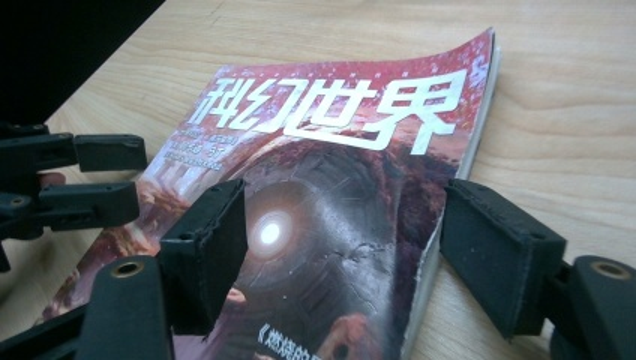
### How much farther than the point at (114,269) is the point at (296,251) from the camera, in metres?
0.062 m.

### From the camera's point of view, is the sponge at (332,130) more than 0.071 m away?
I can't answer that: there isn't a sponge in the photo.

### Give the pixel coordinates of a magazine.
(338,135)

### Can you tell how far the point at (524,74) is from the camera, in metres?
0.135 m.

